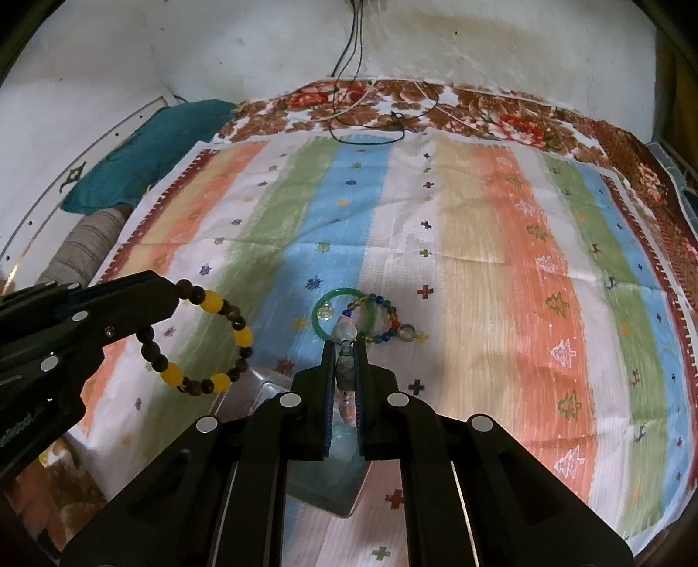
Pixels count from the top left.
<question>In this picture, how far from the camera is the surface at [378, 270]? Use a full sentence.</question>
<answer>The camera sees the surface at [378, 270] at a depth of 342 millimeters.</answer>
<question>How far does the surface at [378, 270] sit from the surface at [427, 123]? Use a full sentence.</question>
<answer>The real-world distance between the surface at [427, 123] and the surface at [378, 270] is approximately 516 millimeters.</answer>
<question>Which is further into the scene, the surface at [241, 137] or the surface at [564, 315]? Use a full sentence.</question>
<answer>Depth comparison of the surface at [241, 137] and the surface at [564, 315]: the farther is the surface at [241, 137].</answer>
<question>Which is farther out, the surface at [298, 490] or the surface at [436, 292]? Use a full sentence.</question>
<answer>Of the surface at [298, 490] and the surface at [436, 292], the camera is farther from the surface at [436, 292].</answer>
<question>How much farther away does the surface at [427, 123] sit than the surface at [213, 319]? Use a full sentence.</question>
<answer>From the camera, the surface at [427, 123] is more distant than the surface at [213, 319] by 275 millimeters.</answer>
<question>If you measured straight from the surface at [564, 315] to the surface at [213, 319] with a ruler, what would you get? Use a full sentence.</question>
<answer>The actual distance between the surface at [564, 315] and the surface at [213, 319] is close to 468 millimeters.</answer>
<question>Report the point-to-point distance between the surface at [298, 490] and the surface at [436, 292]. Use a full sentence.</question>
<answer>The surface at [298, 490] and the surface at [436, 292] are 266 millimeters apart.</answer>
